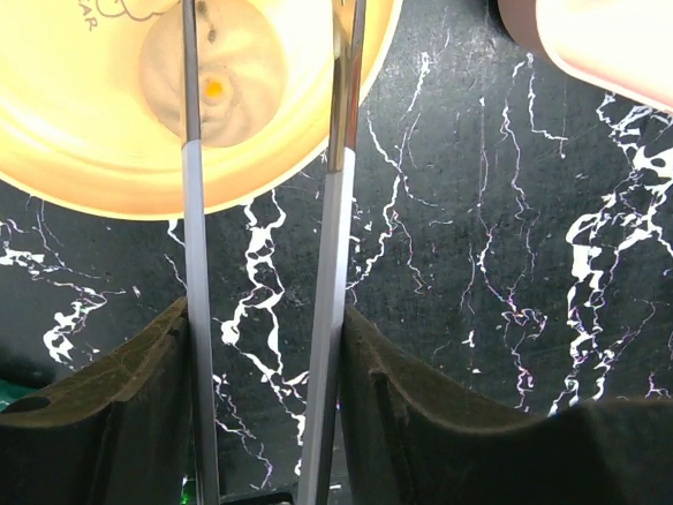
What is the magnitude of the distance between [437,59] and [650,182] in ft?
0.493

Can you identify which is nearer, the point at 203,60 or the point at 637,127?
the point at 203,60

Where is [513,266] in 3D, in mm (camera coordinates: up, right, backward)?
(-9, 105, -315)

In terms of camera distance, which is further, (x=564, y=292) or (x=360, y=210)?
(x=564, y=292)

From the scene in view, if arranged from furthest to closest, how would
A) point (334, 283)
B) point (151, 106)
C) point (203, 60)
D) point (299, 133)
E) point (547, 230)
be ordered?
point (547, 230)
point (299, 133)
point (151, 106)
point (203, 60)
point (334, 283)

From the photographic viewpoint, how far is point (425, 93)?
24.0cm

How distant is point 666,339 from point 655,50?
8.86 inches

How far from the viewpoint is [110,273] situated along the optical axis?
0.264m

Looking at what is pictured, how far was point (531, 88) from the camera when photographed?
248mm

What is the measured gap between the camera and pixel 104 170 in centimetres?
21.1

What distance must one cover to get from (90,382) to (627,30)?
26.0 centimetres

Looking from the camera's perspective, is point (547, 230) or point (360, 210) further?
point (547, 230)

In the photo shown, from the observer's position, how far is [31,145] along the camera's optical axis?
20.0cm

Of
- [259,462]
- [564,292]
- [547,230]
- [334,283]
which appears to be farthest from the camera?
[259,462]

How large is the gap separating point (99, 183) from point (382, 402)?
0.594 ft

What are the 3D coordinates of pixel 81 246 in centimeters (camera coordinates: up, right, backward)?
(0.3, -13.6, -25.1)

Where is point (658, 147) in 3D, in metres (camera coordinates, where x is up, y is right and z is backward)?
(0.055, 0.167, -0.282)

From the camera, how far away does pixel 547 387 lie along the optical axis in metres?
0.395

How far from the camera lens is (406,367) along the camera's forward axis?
0.096m

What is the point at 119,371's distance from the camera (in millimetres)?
85

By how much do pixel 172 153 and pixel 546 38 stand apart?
0.155m

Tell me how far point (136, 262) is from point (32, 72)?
110 millimetres

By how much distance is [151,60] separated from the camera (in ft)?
0.603
